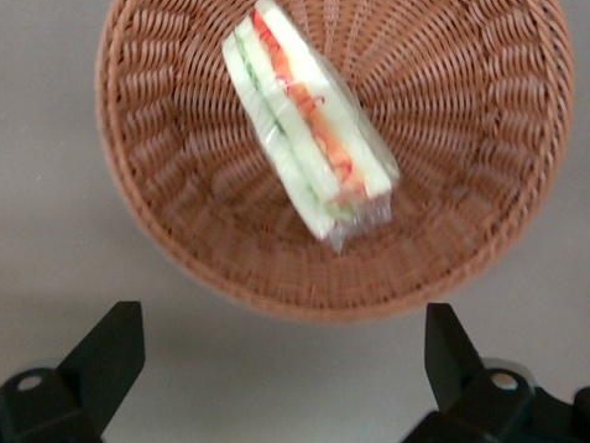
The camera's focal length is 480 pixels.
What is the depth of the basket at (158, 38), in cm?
28.9
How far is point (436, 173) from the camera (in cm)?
35.2
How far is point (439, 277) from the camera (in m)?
0.335
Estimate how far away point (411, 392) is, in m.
0.428
